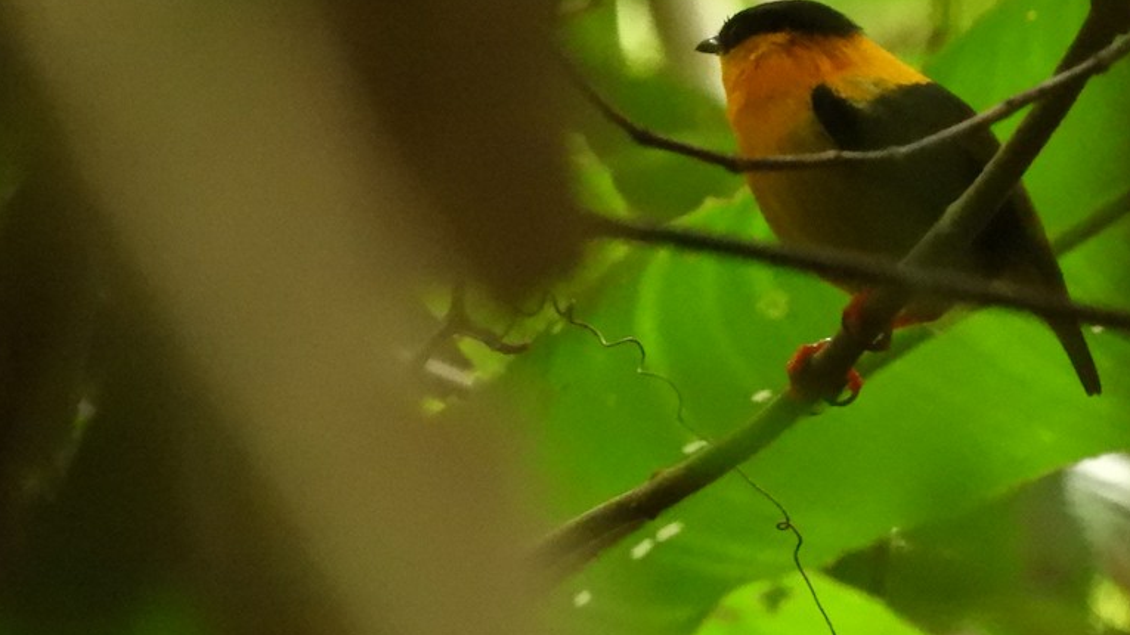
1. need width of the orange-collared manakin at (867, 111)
The orange-collared manakin at (867, 111): about 4cm.
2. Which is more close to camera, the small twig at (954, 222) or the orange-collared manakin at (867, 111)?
The small twig, by the look of it.
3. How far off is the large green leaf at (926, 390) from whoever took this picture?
50cm.
